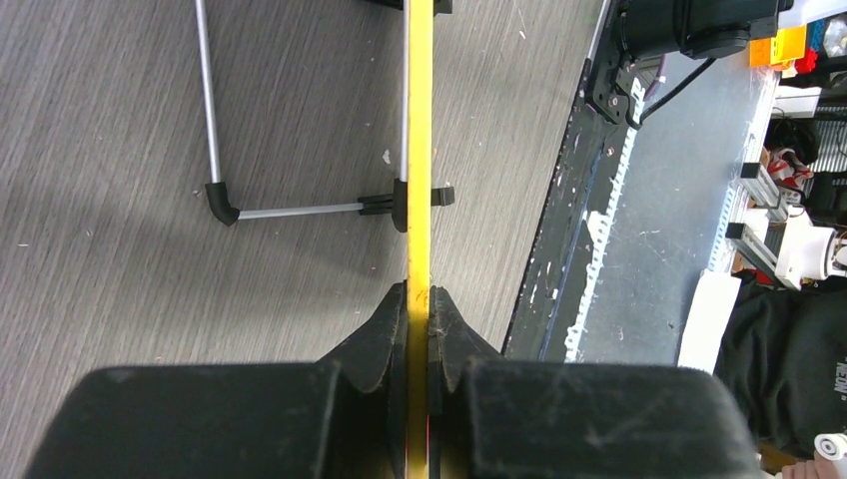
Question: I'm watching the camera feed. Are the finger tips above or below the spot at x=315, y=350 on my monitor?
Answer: above

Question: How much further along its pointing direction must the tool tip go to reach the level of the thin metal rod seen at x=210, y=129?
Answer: approximately 12.2 centimeters

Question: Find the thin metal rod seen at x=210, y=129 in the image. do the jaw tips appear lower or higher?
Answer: lower

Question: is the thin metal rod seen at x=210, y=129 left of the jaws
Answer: yes

